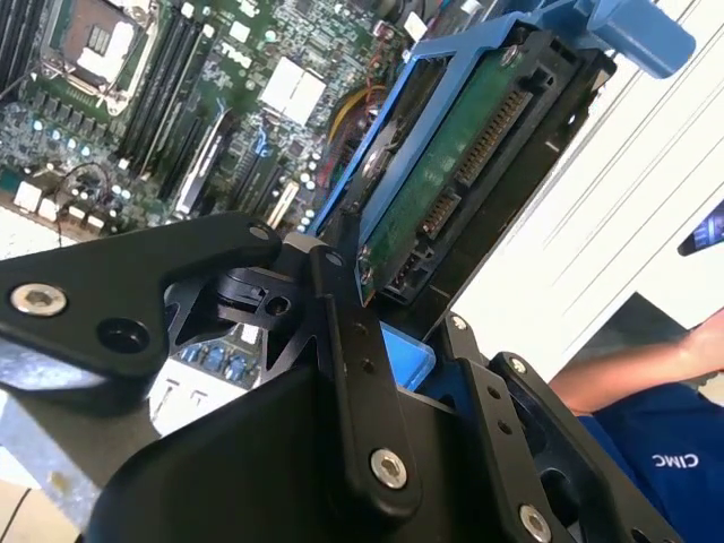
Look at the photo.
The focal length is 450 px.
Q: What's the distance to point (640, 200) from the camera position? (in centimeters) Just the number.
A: 50.5
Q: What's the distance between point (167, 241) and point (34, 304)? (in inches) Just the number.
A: 1.2
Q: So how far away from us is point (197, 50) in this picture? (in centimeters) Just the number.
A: 38.7
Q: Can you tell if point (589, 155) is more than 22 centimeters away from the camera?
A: yes
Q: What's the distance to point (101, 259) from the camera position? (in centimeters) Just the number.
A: 7.8
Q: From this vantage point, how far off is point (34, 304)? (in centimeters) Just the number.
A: 6.5
